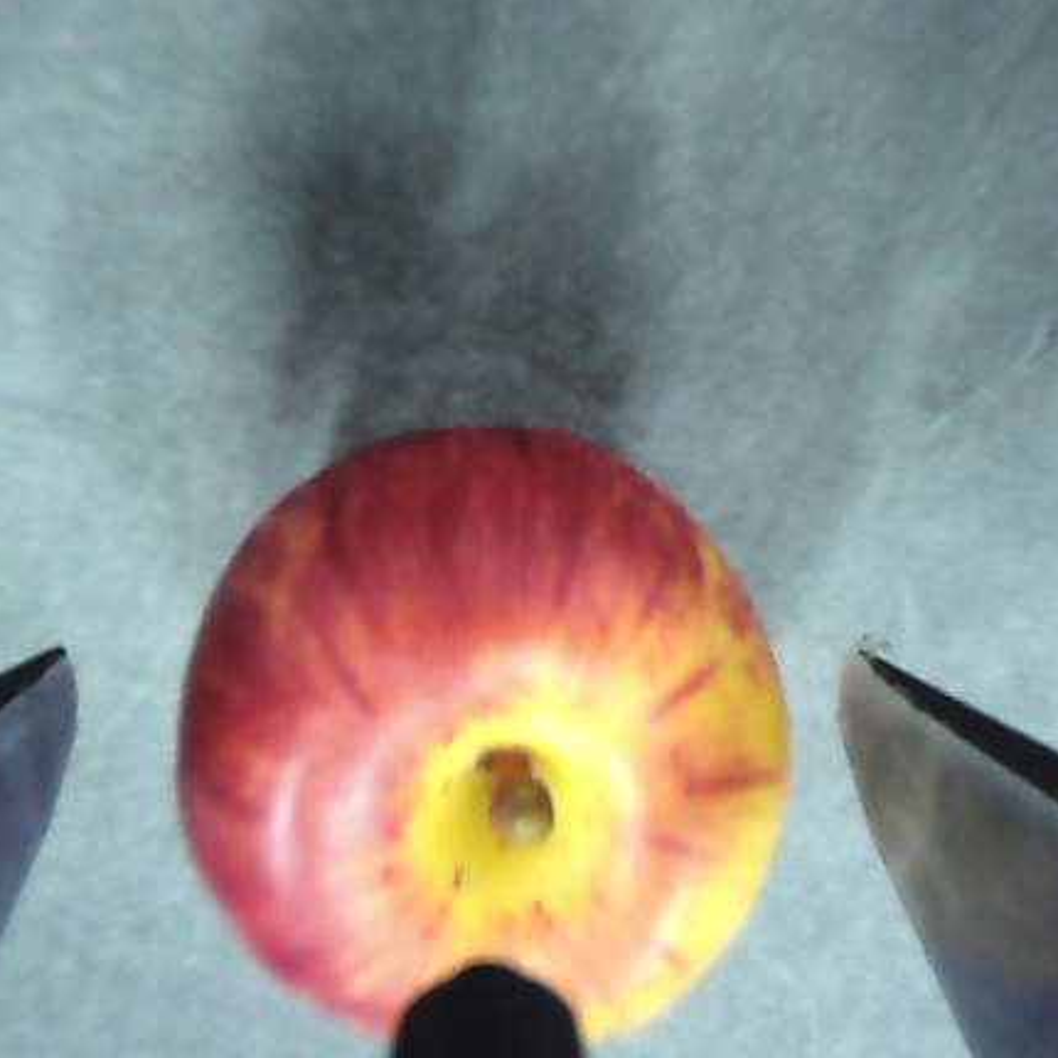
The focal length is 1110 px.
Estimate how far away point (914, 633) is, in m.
0.180
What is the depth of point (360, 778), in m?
0.113
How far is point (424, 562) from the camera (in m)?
0.115
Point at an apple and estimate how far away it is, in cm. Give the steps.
Pixel: (483, 719)
Edge pixels: (181, 724), (786, 738)
Size in pixels = sqrt((786 - 181)^2 + (738 - 724)^2) = 605 px
Real size ≈ 6.7 cm
Distance from the camera = focal length * real size / size in pixels = 1110 * 6.7 / 605 = 12.3 cm
